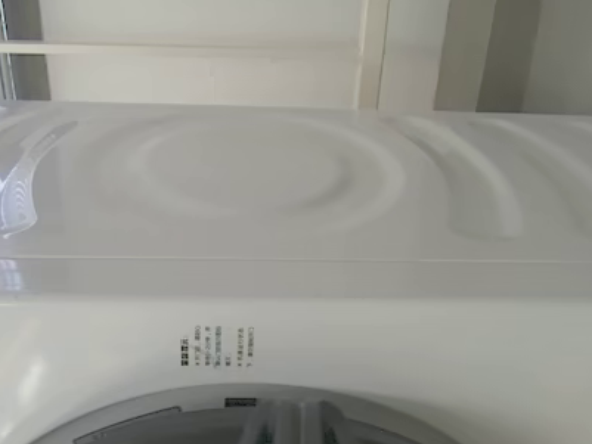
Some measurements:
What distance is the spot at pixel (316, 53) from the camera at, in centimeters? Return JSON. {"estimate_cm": 106.9}
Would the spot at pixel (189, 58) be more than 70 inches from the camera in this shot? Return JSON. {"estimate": false}
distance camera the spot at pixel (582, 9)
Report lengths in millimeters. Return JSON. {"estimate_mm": 917}
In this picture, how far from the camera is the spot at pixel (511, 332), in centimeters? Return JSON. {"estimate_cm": 43.7}
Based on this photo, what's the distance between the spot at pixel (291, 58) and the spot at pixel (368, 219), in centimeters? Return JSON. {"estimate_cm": 60.7}
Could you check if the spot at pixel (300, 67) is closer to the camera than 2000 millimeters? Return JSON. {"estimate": true}
